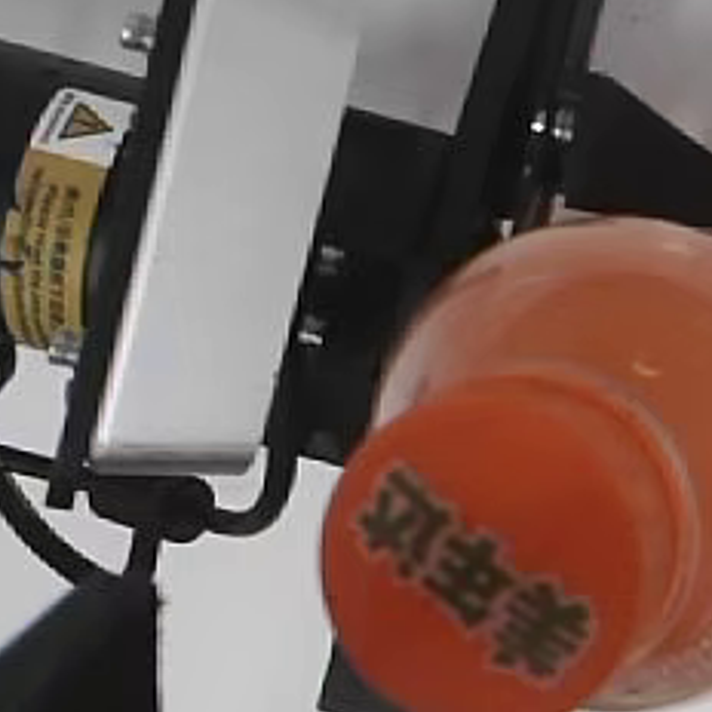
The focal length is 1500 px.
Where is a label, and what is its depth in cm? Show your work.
Pixel: (78, 133)
Edges: (28, 345), (86, 94)
Size in pixels = sqrt((86 - 28)**2 + (345 - 94)**2) = 258 px
Real size ~ 4.9 cm
Distance from the camera = focal length * real size / size in pixels = 1500 * 4.9 / 258 = 28.5 cm
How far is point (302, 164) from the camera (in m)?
0.21
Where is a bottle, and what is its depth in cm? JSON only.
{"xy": [603, 498], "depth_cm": 12.8}
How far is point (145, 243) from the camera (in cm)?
20.5
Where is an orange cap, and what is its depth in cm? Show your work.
Pixel: (507, 523)
Edges: (341, 634), (676, 466)
Size in pixels = sqrt((676 - 341)**2 + (634 - 466)**2) = 375 px
Real size ~ 3.4 cm
Distance from the camera = focal length * real size / size in pixels = 1500 * 3.4 / 375 = 13.6 cm
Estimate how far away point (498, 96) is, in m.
0.28
